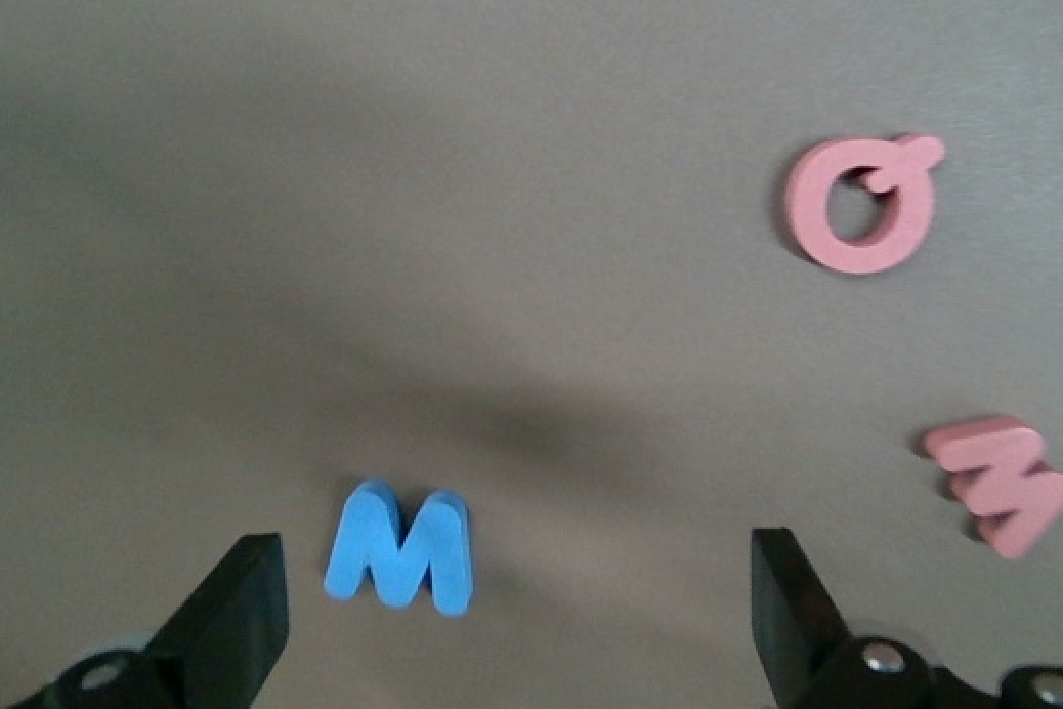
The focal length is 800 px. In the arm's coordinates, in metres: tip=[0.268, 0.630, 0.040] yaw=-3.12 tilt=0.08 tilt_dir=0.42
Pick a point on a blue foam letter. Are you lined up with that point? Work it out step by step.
Blue foam letter: at (437, 546)
Going straight down, the gripper lands at: (542, 454)
Error right in the image ≈ -0.027 m
Error up in the image ≈ -0.022 m
Image right, in the arm's axes = (cos(yaw), sin(yaw)) = (cos(-3.12), sin(-3.12)) = (-1.000, -0.022)
Image up, in the arm's axes = (-sin(yaw), cos(yaw)) = (0.022, -1.000)
Move = error right × image right + error up × image up = -0.027 × (-1.000, -0.022) + (-0.022) × (0.022, -1.000) = (0.027, 0.023) m
New position = tip + move = (0.268, 0.630) + (0.027, 0.023) = (0.295, 0.653) m
Length of the move = √(0.027² + 0.023²) = 0.035 m
Lined up (within 0.02 m)? 0.035 ≥ 0.02, so no
